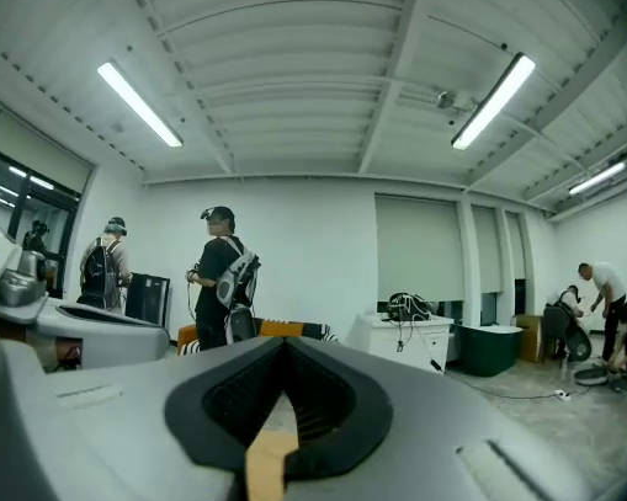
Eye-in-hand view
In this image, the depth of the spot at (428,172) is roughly 2.47 m.
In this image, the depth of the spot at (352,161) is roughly 2.47 m.
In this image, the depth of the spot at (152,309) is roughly 1.98 m.
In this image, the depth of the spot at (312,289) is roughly 2.38 m.
